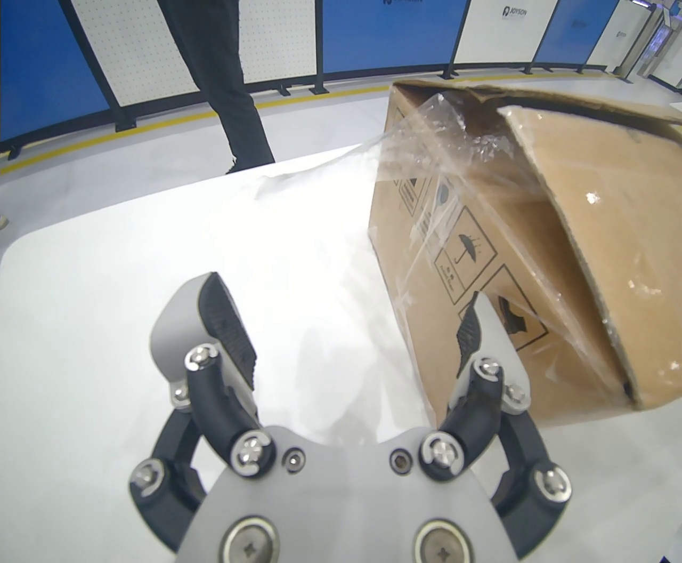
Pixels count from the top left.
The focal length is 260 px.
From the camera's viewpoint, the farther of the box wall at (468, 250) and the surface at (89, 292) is the surface at (89, 292).
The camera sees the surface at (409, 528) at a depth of 2.1 inches.
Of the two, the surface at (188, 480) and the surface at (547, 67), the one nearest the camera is the surface at (188, 480).
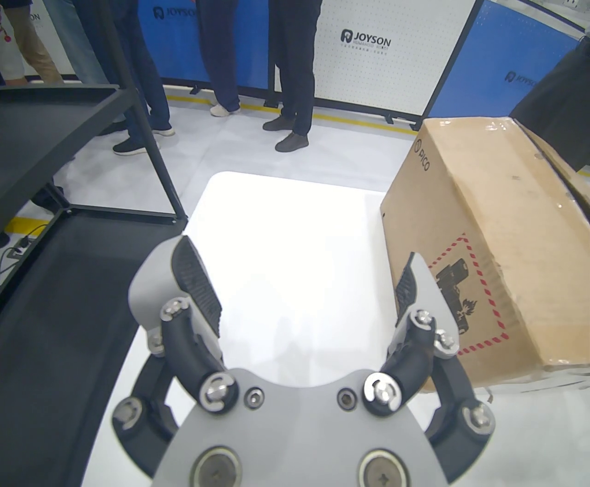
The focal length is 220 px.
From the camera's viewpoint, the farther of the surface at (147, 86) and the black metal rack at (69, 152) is the surface at (147, 86).
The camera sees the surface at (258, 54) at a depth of 67.6 inches.
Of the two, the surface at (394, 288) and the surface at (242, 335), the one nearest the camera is the surface at (242, 335).
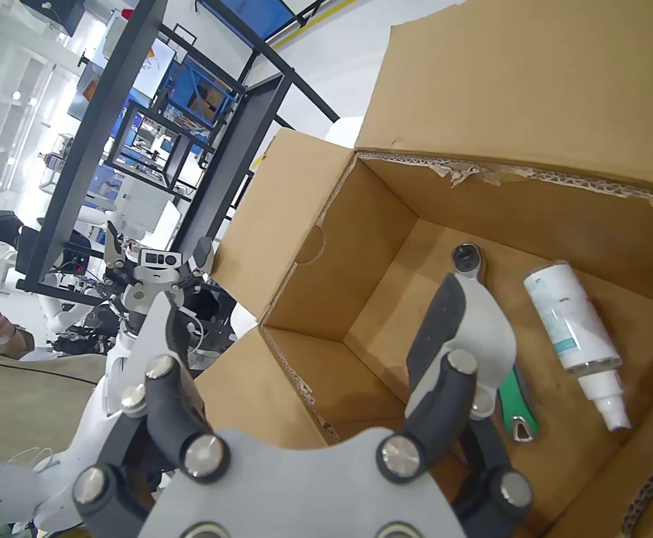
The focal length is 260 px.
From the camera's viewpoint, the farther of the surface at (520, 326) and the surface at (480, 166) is the surface at (520, 326).
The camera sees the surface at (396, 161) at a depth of 9.8 inches.
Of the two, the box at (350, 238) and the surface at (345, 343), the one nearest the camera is the box at (350, 238).
